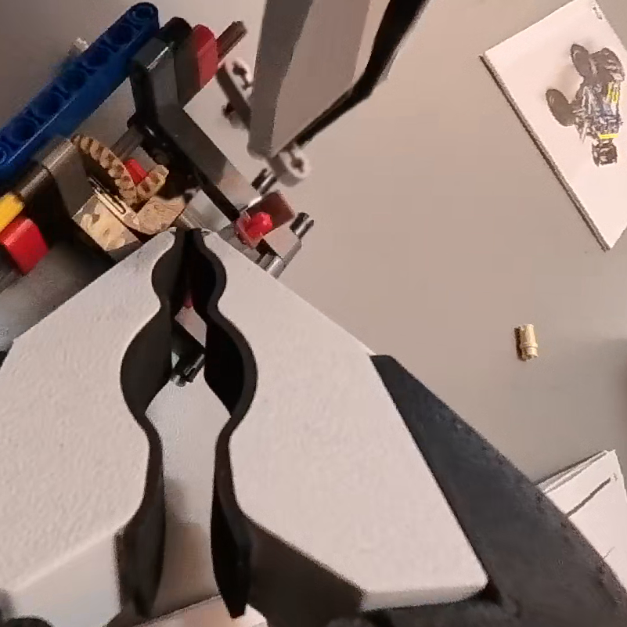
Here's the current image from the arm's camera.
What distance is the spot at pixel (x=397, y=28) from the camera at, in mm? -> 126 millimetres
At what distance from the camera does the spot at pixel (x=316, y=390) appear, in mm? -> 91 millimetres
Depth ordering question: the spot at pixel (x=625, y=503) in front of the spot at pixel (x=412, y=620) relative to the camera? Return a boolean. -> false
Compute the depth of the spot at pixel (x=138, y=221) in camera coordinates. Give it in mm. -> 137 millimetres
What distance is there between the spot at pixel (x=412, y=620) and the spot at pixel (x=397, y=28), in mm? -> 105 millimetres
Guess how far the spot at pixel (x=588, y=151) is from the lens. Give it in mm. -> 330 millimetres
